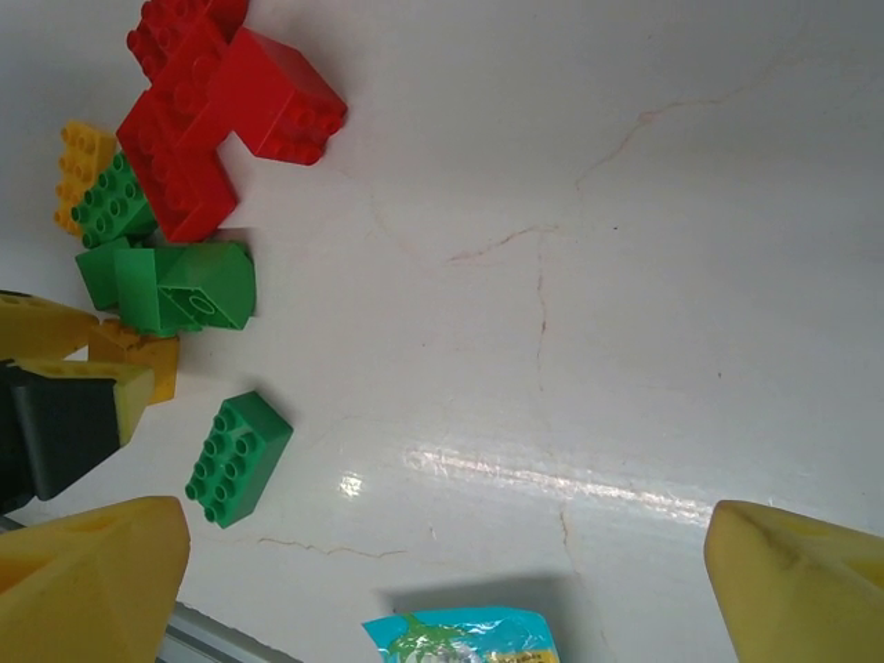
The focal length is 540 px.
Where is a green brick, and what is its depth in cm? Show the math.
Pixel: (250, 435)
Edge pixels: (205, 443), (270, 475)
Apparent size = √((270 − 205)² + (475 − 443)²) = 72 px
Real size ≈ 3.6 cm
Distance = focal length × real size / apparent size = 540 × 3.6 / 72 = 27.0 cm
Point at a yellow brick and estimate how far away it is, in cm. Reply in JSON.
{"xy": [115, 341], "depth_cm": 27.3}
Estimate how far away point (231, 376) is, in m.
0.282
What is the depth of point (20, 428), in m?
0.217
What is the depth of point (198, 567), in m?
0.322
